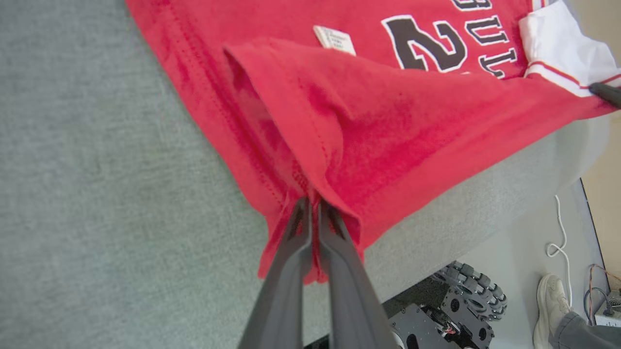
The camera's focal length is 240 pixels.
Straight-line distance, the red jersey at pixel <388, 126> to pixel <74, 242>? Answer in a sentence.

A string stretched from the red jersey at pixel <388, 126> to pixel <74, 242> would measure 6.3 inches.

Which one is more in the foreground, the red jersey at pixel <388, 126> or pixel <185, 274>? Answer in a sentence.

When the red jersey at pixel <388, 126> and pixel <185, 274> are compared by distance to the camera, the closer is pixel <185, 274>.

Work out how far pixel <71, 37> is from the camera's viewpoint. Answer in a sentence.

From the lens, pixel <71, 37> is about 3.9 inches away.

Give me the range from the camera to pixel <125, 61>. Answer in a sentence.

Seen from the camera, pixel <125, 61> lies at a depth of 4.1 inches.

Give the depth of pixel <74, 242> relative to the camera. Answer in a sentence.

By my estimate, pixel <74, 242> is 3.6 inches from the camera.

